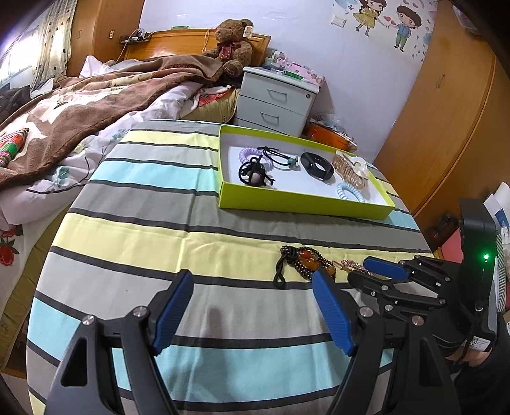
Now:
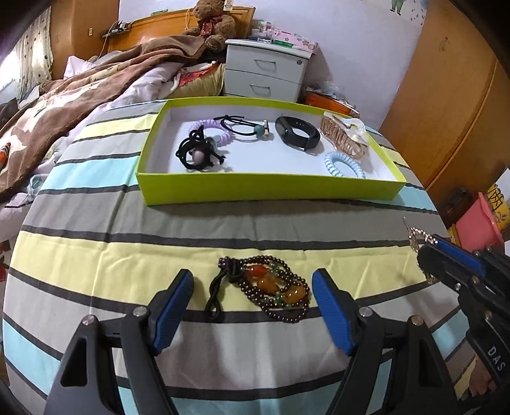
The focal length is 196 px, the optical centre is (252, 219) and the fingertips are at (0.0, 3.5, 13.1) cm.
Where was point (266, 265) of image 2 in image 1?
[310, 252]
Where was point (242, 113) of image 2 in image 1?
[276, 146]
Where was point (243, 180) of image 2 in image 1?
[289, 197]
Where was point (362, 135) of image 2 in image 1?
[364, 170]
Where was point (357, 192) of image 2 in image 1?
[360, 213]
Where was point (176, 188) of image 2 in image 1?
[245, 198]
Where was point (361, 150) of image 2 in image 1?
[362, 183]
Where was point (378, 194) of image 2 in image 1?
[373, 215]
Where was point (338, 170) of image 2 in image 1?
[346, 197]
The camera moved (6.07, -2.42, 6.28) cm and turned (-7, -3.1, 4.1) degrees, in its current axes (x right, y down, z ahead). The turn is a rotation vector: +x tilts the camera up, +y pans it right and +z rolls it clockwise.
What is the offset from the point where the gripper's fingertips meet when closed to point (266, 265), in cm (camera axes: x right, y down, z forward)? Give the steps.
Same point in image 1: (310, 252)
Lens distortion: too large to triangulate
Estimated depth ≈ 12.7 cm
Right of the camera = (x - centre x) · depth / focal length = (266 - 252) · 12.7 / 196 = 0.9 cm
Down from the camera = (y - centre y) · depth / focal length = (265 - 219) · 12.7 / 196 = 3.0 cm
From the fingertips = (right, down, depth) - fingertips = (0.9, 3.0, 12.7) - (0.0, 3.5, 13.1) = (0.9, -0.5, -0.4) cm
Would closing now pinch that exact spot? yes
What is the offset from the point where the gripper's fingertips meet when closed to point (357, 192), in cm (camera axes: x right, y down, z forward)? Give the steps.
Same point in image 1: (360, 213)
Lens distortion: too large to triangulate
Estimated depth ≈ 17.7 cm
Right of the camera ≈ 10.7 cm
Down from the camera ≈ -2.7 cm
From the fingertips = (right, down, depth) - fingertips = (10.7, -2.7, 17.7) - (0.0, 3.5, 13.1) = (10.7, -6.2, 4.6) cm
Would closing now pinch that exact spot? no
